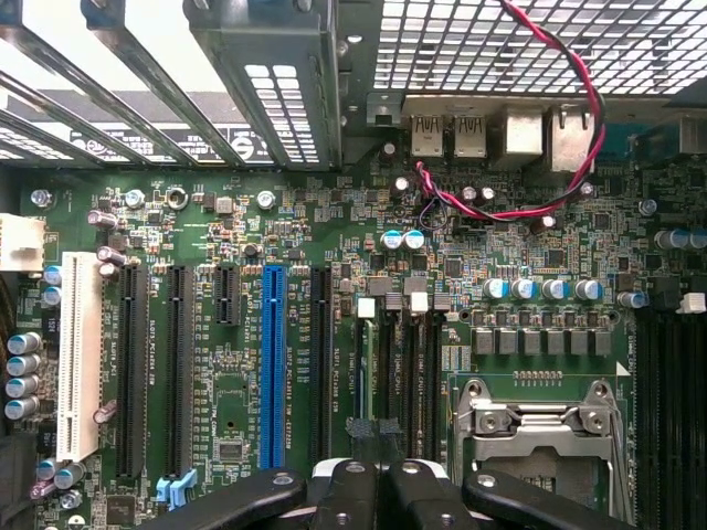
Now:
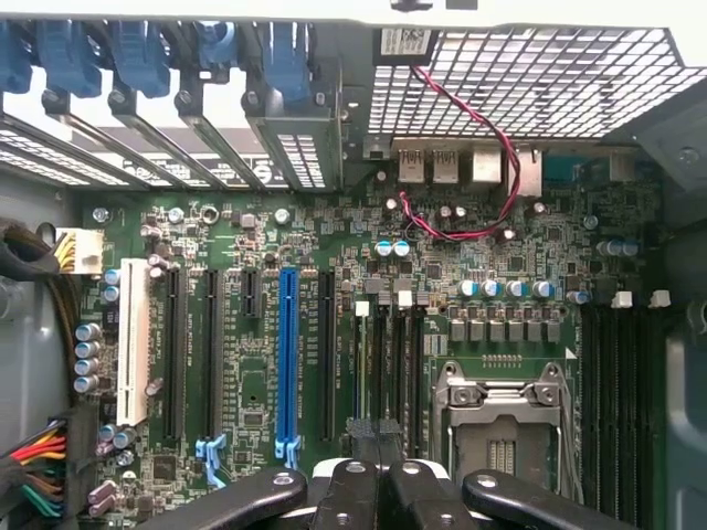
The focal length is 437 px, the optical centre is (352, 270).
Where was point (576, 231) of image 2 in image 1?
[628, 218]
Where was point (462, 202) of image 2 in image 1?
[488, 182]
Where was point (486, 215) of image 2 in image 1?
[518, 199]
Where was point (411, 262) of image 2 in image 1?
[426, 256]
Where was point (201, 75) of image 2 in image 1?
out of view
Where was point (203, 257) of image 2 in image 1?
[169, 251]
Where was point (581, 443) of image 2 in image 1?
[636, 480]
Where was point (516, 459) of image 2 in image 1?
hidden
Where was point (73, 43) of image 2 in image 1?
out of view
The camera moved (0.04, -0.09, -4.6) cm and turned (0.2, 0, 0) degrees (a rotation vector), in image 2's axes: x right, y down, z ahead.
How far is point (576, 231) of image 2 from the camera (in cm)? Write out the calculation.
In image 1: (628, 218)
Lens distortion: small
With the camera's turn undone = (628, 218) rotated by (-0.2, 0, 0) degrees = (628, 220)
Shift in x = 628 - 576 = 52 px
Pixels from centre = 628 - 352 = 276 px
Depth = (focal length * move right - pixels from centre * move ahead) / shift = (437 * 0.04 - 276 * (-4.6)) / 52 = (17.48 - (-1269.6)) / 52 = 1287.08 / 52 = 24.8 cm
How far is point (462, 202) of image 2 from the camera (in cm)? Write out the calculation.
In image 1: (488, 182)
Lens distortion: small
With the camera's turn undone = (488, 182) rotated by (-0.2, 0, 0) degrees = (488, 184)
Shift in x = 488 - 462 = 26 px
Pixels from centre = 488 - 352 = 136 px
Depth = (focal length * move right - pixels from centre * move ahead) / shift = (437 * 0.04 - 136 * (-4.6)) / 26 = (17.48 - (-625.6)) / 26 = 643.08 / 26 = 24.7 cm
